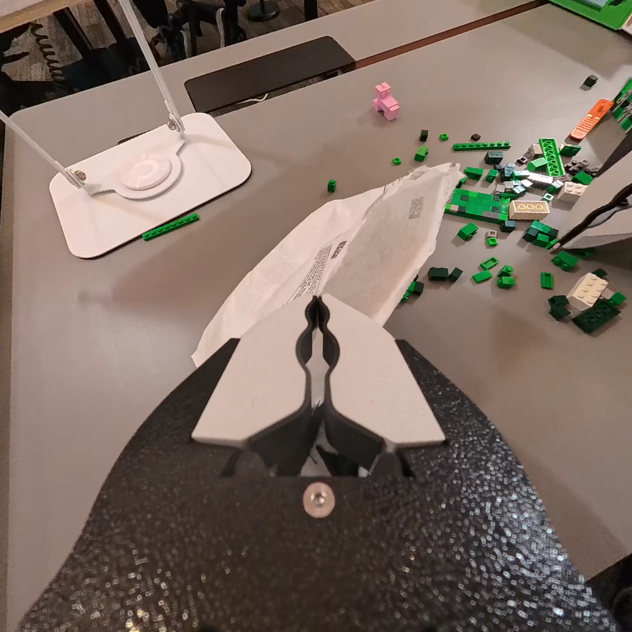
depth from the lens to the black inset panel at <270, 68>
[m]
0.416
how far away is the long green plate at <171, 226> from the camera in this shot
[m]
0.297
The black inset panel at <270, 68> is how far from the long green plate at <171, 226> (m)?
0.325
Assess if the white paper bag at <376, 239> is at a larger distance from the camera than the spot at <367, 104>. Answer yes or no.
No
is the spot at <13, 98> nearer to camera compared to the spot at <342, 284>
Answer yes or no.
No
